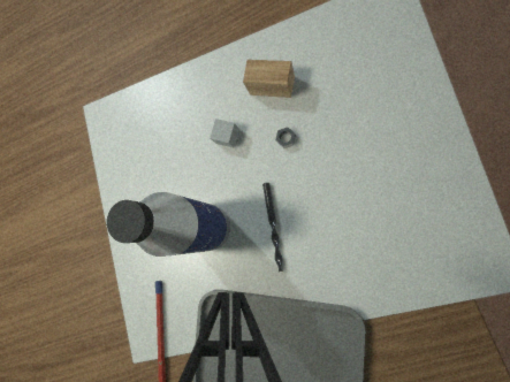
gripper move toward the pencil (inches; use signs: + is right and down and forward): (-3.2, +8.1, +7.2)
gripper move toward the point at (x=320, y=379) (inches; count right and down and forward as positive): (+3.6, +8.0, +5.3)
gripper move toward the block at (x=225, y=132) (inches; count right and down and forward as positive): (-0.3, -0.9, +10.2)
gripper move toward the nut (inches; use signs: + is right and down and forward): (+2.2, -0.9, +10.2)
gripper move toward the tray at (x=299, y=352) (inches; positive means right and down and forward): (+2.8, +7.2, +6.0)
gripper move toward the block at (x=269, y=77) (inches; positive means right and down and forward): (+1.5, -3.1, +10.2)
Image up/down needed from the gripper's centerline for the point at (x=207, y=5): up
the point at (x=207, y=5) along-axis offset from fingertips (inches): 14.5
